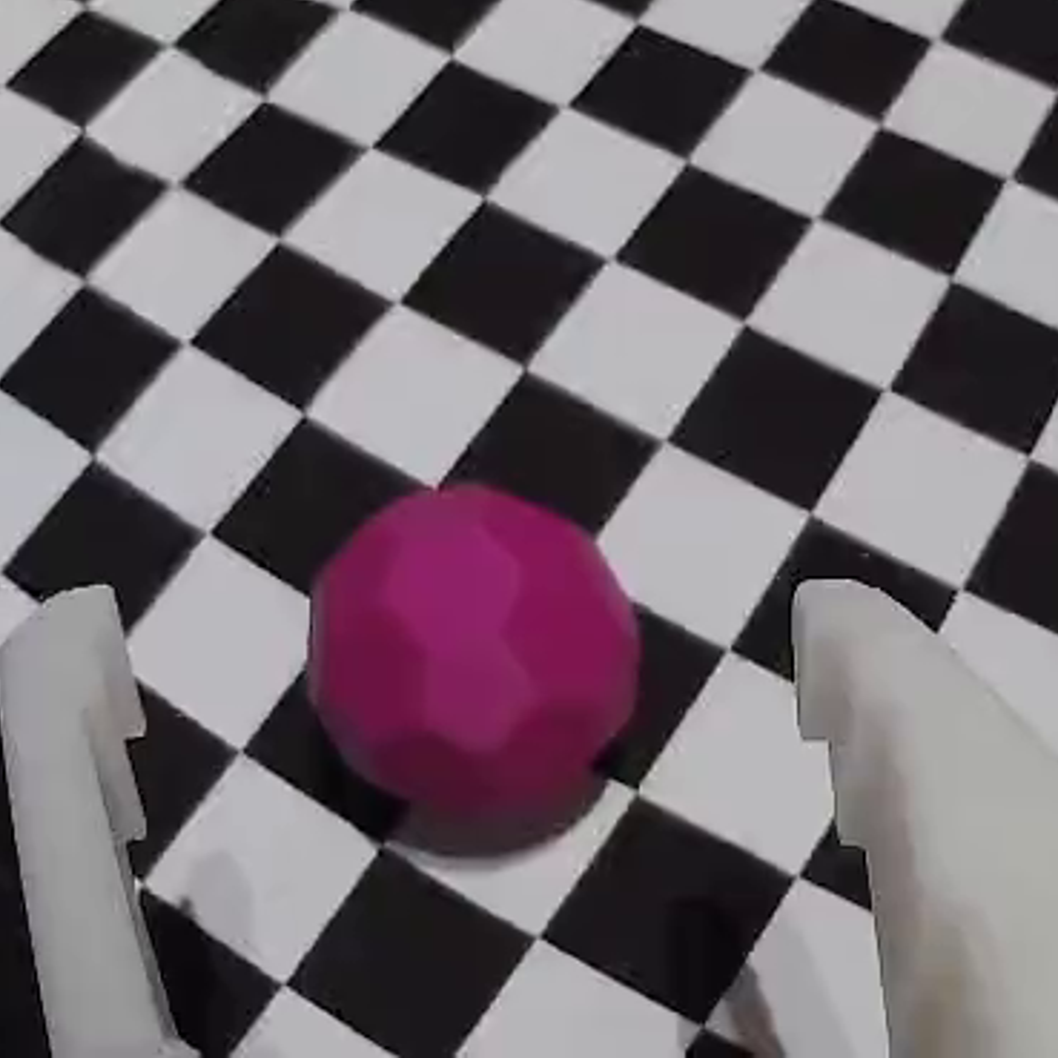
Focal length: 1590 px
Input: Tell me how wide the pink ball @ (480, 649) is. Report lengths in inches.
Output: 1.3
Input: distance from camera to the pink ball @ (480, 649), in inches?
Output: 5.6
